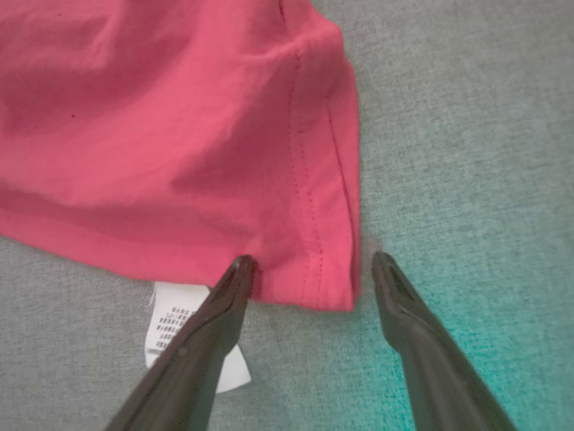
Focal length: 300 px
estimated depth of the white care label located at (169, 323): 11.1cm
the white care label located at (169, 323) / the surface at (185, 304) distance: 0.9cm
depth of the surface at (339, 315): 9.6cm
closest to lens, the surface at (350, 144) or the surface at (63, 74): The surface at (350, 144)
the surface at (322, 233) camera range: 10.3cm
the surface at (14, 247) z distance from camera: 14.6cm
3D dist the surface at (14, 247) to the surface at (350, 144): 16.5cm
